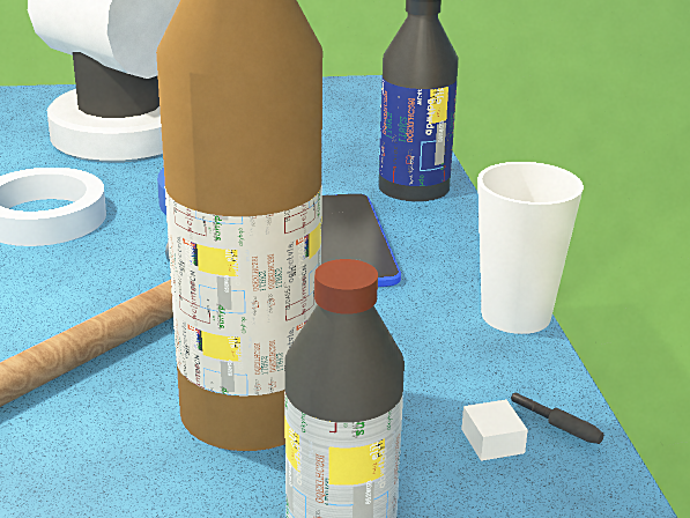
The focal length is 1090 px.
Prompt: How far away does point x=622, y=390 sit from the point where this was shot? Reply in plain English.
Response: Point x=622, y=390 is at a depth of 183.0 centimeters.

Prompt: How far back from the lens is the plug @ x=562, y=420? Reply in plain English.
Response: The depth of the plug @ x=562, y=420 is 66.6 centimeters.

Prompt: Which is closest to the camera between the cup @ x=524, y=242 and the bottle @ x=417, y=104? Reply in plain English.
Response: Comparing the cup @ x=524, y=242 and the bottle @ x=417, y=104, the smaller distance from the camera belongs to the cup.

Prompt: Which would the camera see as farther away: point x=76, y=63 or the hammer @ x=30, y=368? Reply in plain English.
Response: In terms of distance to the camera, between point x=76, y=63 and the hammer @ x=30, y=368 the larger belongs to point x=76, y=63.

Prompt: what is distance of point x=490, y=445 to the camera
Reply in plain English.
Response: From the lens, point x=490, y=445 is about 64.1 centimeters away.

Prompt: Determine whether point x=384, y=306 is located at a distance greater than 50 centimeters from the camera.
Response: Yes

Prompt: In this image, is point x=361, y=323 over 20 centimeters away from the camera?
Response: Yes

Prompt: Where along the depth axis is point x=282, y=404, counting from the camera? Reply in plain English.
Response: The range from the camera to point x=282, y=404 is 64.0 centimeters.

